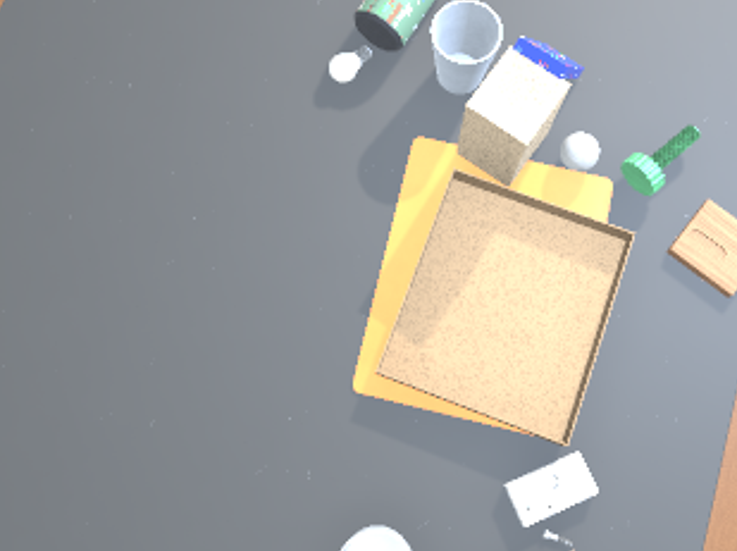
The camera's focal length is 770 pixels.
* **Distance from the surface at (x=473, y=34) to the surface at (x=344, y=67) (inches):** 5.9
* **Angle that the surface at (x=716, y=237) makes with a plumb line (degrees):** 84
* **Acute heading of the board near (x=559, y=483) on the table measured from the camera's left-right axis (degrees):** 23
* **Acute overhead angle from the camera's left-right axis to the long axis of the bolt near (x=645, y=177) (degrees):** 39
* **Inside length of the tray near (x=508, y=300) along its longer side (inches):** 9.1
